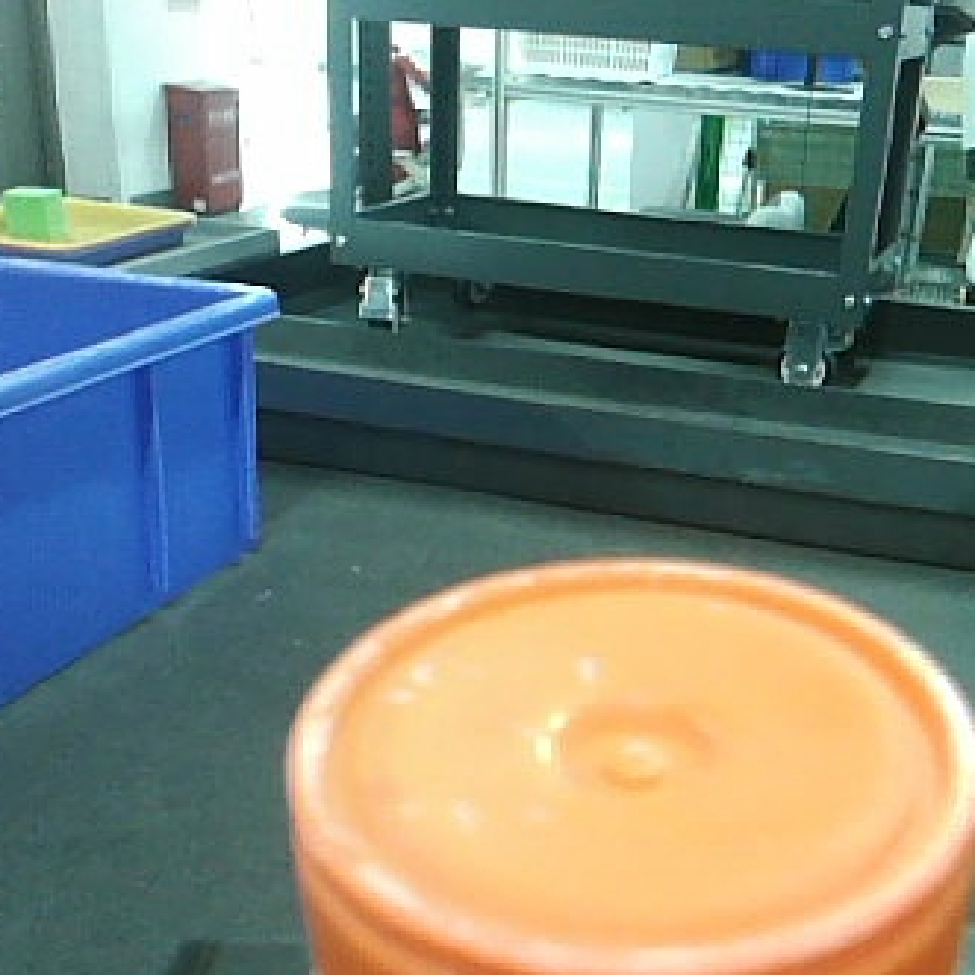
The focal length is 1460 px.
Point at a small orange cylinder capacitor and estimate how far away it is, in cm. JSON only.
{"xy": [637, 949], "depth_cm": 8.1}
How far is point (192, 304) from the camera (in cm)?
93.7
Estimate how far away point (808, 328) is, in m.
1.713
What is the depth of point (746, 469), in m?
1.033
